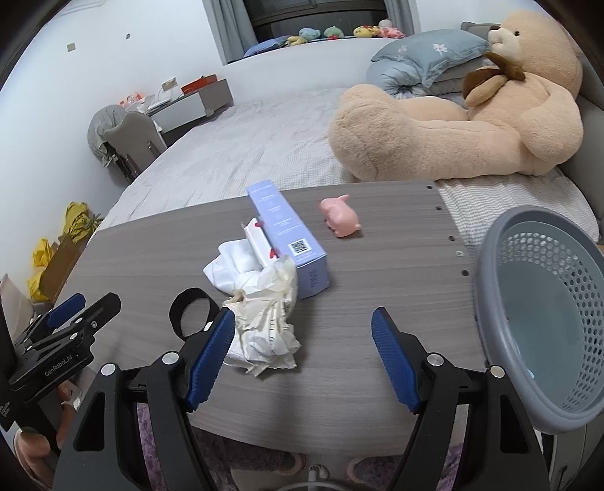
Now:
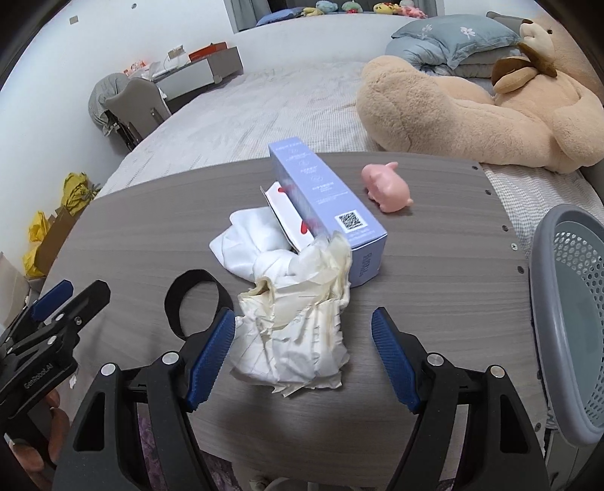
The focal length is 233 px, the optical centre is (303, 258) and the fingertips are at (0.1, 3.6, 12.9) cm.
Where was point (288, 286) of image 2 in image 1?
[253, 292]
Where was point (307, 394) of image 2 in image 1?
[274, 376]
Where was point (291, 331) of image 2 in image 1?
[255, 322]
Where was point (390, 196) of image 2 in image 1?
[340, 224]
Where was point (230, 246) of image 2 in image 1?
[218, 269]
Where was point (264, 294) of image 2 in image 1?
[241, 301]
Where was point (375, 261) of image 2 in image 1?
[322, 275]
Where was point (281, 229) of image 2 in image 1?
[256, 256]
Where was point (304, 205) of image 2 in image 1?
[271, 237]
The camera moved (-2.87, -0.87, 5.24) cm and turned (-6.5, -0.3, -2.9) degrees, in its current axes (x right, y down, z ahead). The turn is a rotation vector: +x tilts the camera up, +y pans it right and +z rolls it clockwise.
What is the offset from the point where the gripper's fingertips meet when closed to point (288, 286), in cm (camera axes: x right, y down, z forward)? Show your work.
Match in image 1: (253, 292)
Lens distortion: too large to triangulate
Depth ≈ 11.2 cm
Right of the camera = (x - centre x) * depth / focal length = (288 - 303) * 11.2 / 233 = -0.7 cm
Down from the camera = (y - centre y) * depth / focal length = (286 - 258) * 11.2 / 233 = 1.3 cm
Offset = (right, down, depth) - fingertips = (-0.7, 1.3, 11.2) - (0.1, 3.6, 12.9) = (-0.8, -2.3, -1.7) cm
Between the fingers? no
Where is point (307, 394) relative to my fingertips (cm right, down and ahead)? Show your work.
Match in image 1: (274, 376)
Lens distortion: significant, but it mostly cancels in the depth
Corrected for the turn = (274, 376) rotated by (6.5, 0.3, 2.9) degrees = (272, 343)
Shift in y = 343 - 394 = -51 px
Pixels from centre = 343 - 258 = 85 px
Depth = (focal length * move down - pixels from centre * move ahead) / shift = (233 * (-0.87) - 85 * 5.24) / (-51) = (-202.71 - 445.4) / (-51) = -648.11 / (-51) = 12.7 cm
Right of the camera ≈ 0.3 cm
Down from the camera ≈ 8.5 cm
Offset = (right, down, depth) - fingertips = (0.3, 8.5, 12.7) - (0.1, 3.6, 12.9) = (0.2, 4.9, -0.2) cm
Between the fingers? no
